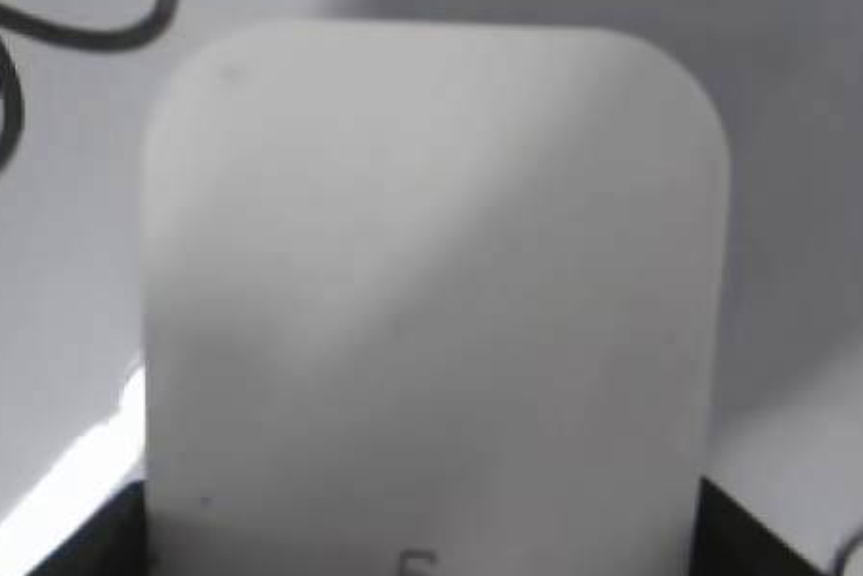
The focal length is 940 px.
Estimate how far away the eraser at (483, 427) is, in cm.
10.3
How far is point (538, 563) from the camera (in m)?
0.10
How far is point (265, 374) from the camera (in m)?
0.10
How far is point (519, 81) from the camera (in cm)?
9.8
